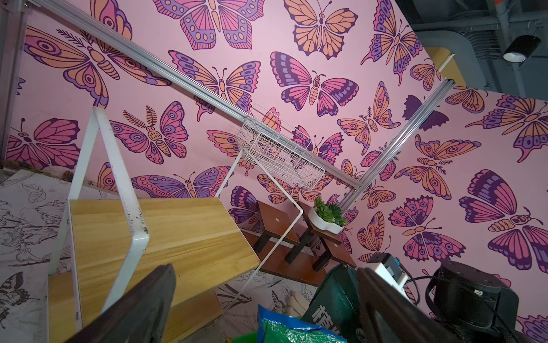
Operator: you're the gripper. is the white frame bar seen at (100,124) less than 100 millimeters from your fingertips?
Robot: no
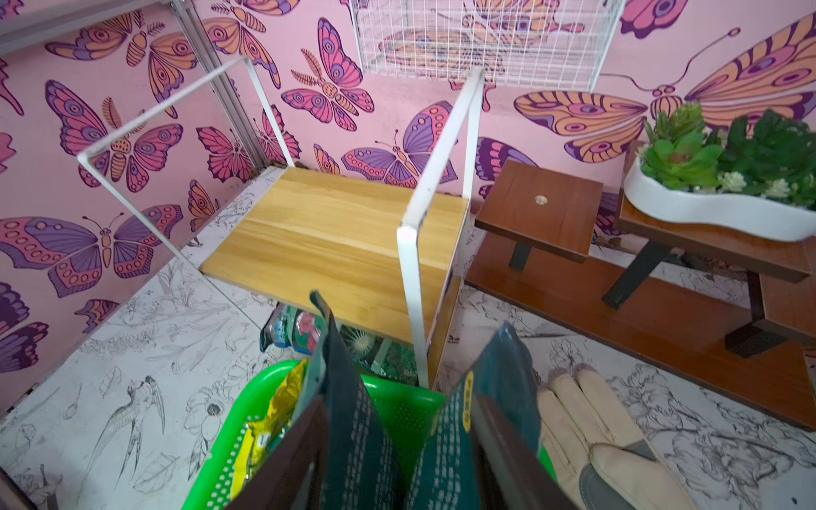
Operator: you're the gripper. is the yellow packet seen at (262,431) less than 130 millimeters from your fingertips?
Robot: no
